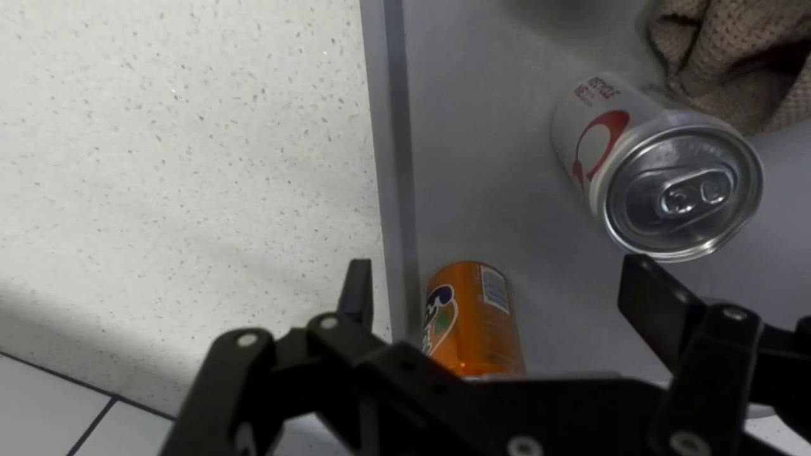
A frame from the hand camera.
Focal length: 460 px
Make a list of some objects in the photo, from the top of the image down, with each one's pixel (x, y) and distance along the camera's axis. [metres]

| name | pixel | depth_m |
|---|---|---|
| brown cloth | [746, 64] | 0.224 |
| gray tray | [463, 92] | 0.258 |
| silver soda can | [667, 180] | 0.165 |
| orange soda can | [470, 327] | 0.249 |

